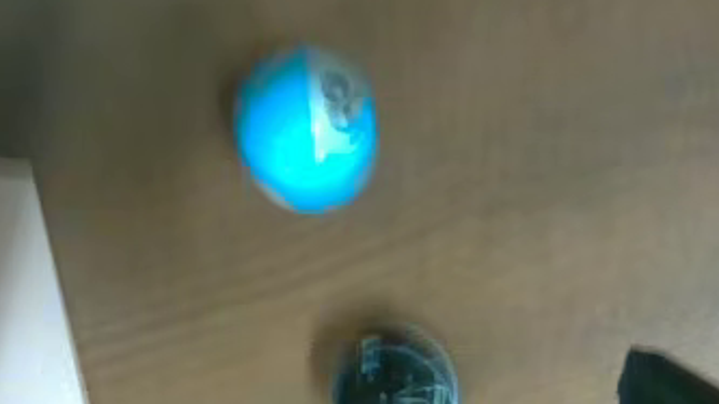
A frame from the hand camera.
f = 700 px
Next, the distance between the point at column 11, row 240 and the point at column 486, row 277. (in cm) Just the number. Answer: 23
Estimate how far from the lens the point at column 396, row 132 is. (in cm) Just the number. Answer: 32
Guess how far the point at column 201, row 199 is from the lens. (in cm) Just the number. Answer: 34
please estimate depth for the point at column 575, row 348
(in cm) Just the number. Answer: 30
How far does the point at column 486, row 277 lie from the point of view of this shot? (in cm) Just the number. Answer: 31
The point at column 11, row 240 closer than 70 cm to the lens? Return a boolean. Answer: True
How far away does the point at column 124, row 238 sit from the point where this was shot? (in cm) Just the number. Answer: 35
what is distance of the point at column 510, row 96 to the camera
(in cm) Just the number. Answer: 31
